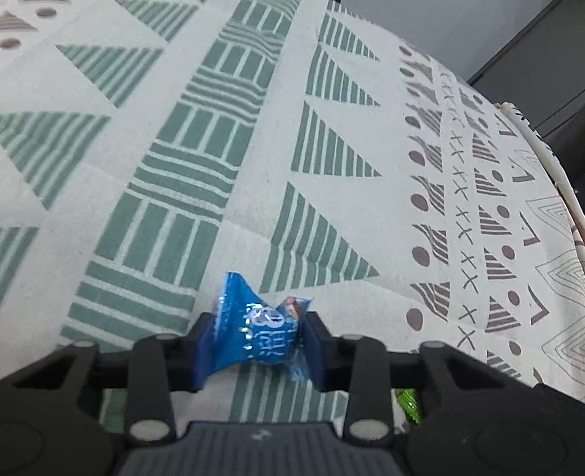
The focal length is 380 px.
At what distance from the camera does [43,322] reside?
0.433 feet

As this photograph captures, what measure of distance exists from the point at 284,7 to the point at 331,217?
0.238m

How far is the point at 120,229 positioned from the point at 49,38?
0.165m

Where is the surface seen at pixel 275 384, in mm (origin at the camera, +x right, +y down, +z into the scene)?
(-7, 70, 171)

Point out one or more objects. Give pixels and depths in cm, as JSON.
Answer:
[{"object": "patterned bedspread", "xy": [174, 108], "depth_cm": 21.6}, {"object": "blue snack packet", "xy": [252, 322], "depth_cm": 14.1}]

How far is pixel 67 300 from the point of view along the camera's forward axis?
0.141 m

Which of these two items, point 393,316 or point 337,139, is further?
point 337,139

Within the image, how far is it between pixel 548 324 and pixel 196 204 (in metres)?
0.338

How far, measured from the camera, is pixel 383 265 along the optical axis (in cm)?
23.2

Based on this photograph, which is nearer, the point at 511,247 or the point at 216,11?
the point at 216,11

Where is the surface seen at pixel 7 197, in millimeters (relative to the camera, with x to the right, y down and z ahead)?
(-138, -19, 143)

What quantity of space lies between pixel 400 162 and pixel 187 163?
17.0 centimetres

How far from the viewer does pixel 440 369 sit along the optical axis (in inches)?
3.28

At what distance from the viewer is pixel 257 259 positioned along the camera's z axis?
19.3cm

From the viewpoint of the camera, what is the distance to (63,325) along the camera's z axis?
0.446 feet

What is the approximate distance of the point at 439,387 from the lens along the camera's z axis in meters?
0.075

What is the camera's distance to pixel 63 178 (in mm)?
162

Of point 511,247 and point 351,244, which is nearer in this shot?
point 351,244
